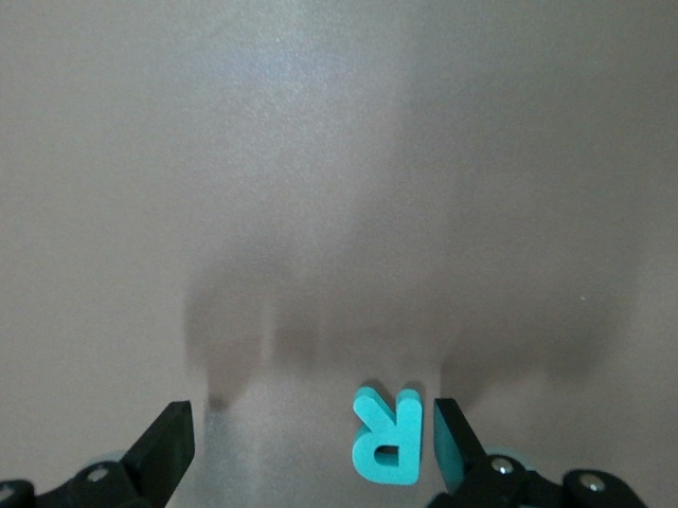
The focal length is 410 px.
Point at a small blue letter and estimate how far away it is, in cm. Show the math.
Pixel: (387, 429)
Edges: (386, 483), (388, 406)
Span in pixels = √((388 − 386)² + (483 − 406)²) = 77 px
Real span ≈ 2.8 cm
Distance from the camera = focal length × real span ÷ span in pixels = 410 × 2.8 ÷ 77 = 14.9 cm
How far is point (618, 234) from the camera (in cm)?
14.8
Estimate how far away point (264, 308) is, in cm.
15.9
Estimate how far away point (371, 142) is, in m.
0.151
